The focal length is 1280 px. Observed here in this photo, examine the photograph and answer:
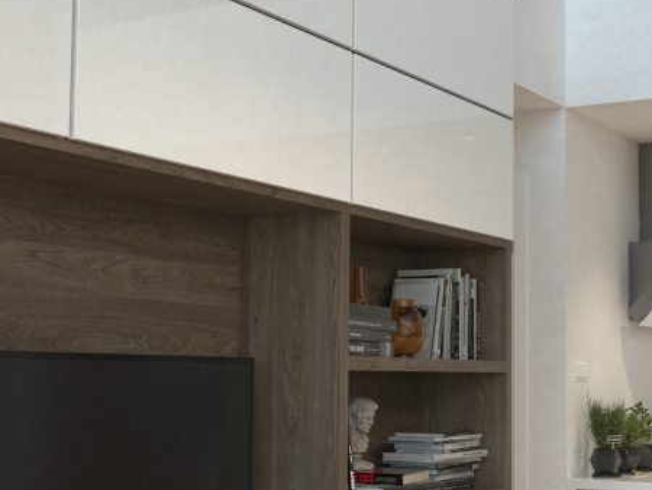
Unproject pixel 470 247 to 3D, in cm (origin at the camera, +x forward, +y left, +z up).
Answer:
(404, -45, -1)

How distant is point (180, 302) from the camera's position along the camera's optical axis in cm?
315

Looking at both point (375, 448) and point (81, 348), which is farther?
point (375, 448)

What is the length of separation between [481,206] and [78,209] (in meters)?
1.43

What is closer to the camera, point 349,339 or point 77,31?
point 77,31

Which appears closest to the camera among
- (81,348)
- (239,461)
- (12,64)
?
(12,64)

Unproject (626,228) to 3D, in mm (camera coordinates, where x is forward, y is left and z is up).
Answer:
(6023, -1417, 78)

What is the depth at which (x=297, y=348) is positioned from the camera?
324 centimetres

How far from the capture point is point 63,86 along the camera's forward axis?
2361 mm

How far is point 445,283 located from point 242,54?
1291 millimetres

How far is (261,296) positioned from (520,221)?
7.80 ft

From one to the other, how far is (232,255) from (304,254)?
0.21m

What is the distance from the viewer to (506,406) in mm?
3999

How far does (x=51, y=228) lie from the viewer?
279 centimetres

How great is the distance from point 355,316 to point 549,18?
2423mm

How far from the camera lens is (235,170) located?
2800 mm

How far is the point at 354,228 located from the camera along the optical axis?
11.7ft

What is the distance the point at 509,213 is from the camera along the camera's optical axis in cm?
403

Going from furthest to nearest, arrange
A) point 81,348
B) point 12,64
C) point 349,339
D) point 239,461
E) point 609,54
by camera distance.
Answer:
point 609,54 > point 349,339 > point 239,461 > point 81,348 > point 12,64

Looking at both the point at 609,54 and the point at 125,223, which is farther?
the point at 609,54

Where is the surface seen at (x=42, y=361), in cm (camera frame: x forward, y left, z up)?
(256, 56, -23)

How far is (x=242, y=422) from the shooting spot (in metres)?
3.11

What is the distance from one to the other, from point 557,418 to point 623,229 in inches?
44.6
